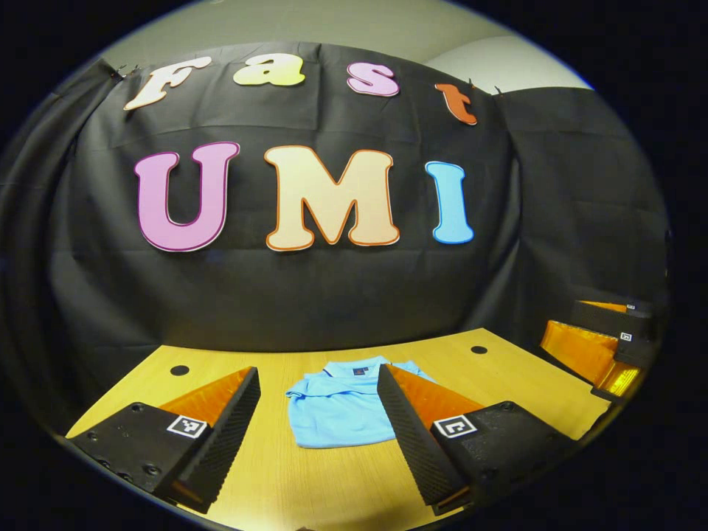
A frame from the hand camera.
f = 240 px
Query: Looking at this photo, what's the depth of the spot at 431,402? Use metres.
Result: 0.090
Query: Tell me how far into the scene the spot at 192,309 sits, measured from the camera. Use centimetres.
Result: 48.4
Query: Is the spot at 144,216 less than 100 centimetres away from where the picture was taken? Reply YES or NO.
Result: YES
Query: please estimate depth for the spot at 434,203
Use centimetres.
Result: 63.2
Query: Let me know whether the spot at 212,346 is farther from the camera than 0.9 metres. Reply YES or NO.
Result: NO
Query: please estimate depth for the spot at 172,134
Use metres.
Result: 0.405
